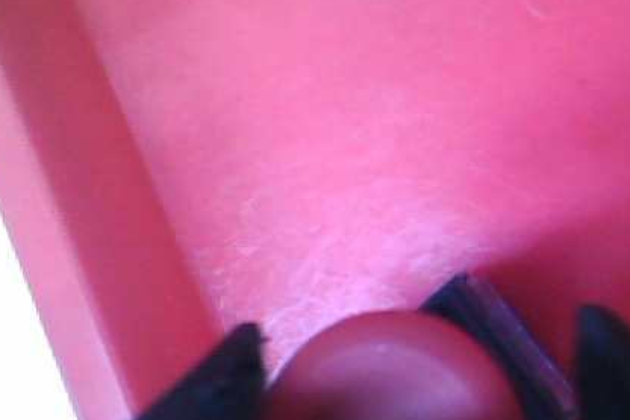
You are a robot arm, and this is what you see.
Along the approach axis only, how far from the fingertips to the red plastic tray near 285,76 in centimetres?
9.3 cm more.
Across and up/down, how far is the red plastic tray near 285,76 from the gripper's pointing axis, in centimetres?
You'd move 3.7 cm left and 2.5 cm up.
